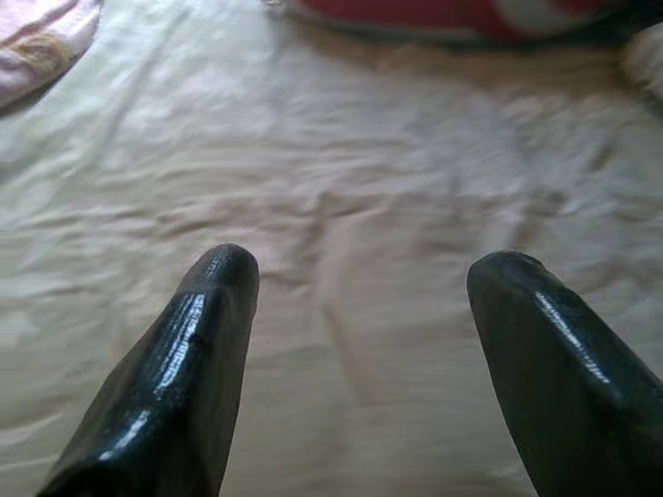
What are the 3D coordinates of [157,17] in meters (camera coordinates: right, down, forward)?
(-0.285, -0.380, 0.680)

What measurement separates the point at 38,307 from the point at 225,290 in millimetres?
281

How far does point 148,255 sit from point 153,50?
40.3cm

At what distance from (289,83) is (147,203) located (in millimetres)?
289

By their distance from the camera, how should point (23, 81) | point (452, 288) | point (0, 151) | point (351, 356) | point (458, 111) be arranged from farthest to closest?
point (458, 111), point (23, 81), point (0, 151), point (452, 288), point (351, 356)

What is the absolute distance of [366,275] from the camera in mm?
339

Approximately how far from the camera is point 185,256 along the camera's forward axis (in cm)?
33.6

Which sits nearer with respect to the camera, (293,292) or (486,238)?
(293,292)

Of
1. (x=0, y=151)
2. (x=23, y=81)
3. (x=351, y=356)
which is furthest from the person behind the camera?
(x=23, y=81)

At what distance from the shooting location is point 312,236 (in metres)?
0.37

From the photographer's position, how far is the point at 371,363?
28.5 centimetres

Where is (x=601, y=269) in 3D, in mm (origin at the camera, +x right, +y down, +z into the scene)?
(239, 19, 367)

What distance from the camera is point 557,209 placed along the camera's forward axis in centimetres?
42.3

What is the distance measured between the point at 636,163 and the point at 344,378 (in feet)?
1.58

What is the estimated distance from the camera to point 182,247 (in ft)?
1.12

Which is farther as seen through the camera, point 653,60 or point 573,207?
point 653,60

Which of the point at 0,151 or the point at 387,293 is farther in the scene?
the point at 0,151

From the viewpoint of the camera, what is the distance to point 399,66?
64.6 cm

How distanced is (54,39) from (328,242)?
452 mm

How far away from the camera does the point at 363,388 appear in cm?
27.2

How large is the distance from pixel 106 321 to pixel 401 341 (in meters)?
0.21

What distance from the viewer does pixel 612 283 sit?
14.02 inches

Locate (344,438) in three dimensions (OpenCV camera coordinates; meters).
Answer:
(0.007, 0.114, 0.250)
